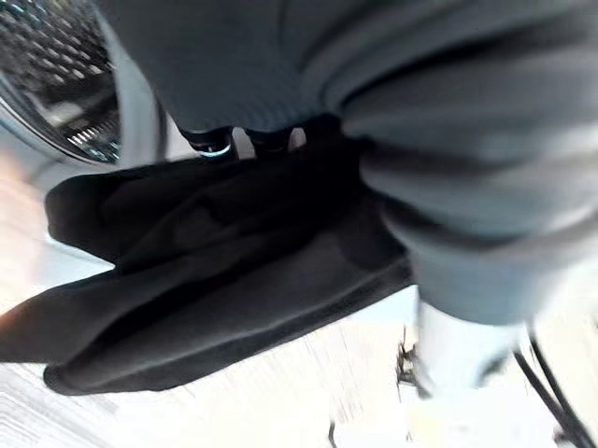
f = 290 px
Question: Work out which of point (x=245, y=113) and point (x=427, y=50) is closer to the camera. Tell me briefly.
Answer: Should be point (x=427, y=50).

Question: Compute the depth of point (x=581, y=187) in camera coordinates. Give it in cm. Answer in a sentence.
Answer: Point (x=581, y=187) sits about 6.4 cm away.

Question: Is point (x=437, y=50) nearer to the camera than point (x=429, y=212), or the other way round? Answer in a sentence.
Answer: The closer one is point (x=437, y=50).

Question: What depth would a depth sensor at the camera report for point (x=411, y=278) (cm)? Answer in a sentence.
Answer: Point (x=411, y=278) sits about 14.3 cm away.

